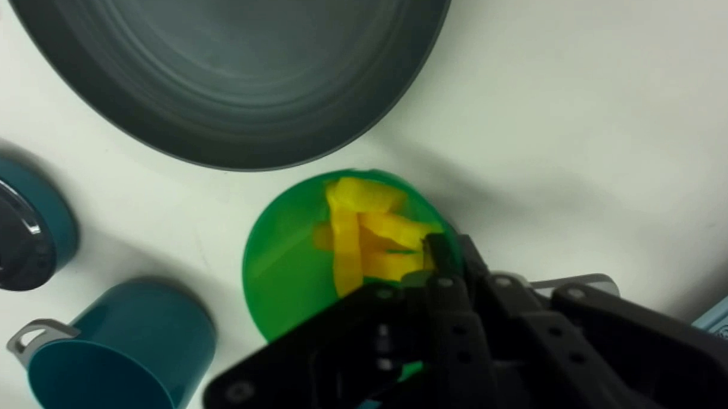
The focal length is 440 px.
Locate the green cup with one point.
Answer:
(286, 284)

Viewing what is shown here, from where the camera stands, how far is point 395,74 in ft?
0.812

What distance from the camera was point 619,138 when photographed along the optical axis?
26.8cm

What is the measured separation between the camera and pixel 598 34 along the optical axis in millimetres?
245

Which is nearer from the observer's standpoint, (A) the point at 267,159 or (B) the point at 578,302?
(B) the point at 578,302

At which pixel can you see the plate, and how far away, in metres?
(238, 134), 0.280 metres

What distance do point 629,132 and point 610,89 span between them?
0.100ft

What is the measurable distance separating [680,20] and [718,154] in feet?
0.281

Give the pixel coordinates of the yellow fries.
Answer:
(347, 242)

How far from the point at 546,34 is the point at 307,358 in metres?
0.232

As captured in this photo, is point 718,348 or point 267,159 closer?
point 718,348

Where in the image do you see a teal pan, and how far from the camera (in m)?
(30,224), 0.311 m

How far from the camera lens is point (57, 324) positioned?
285 mm

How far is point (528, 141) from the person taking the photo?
0.906 ft

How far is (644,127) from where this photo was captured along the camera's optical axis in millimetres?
263

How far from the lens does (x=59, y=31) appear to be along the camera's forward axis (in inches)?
10.19

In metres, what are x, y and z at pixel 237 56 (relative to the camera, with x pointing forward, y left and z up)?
(0.272, 0.078, 0.092)

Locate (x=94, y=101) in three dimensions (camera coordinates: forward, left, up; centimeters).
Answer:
(26.4, 16.2, 6.2)

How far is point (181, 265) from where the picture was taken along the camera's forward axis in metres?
0.355

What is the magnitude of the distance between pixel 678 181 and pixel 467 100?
14.3 centimetres

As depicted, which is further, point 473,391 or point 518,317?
point 518,317

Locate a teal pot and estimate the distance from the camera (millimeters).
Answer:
[160, 332], 316 millimeters
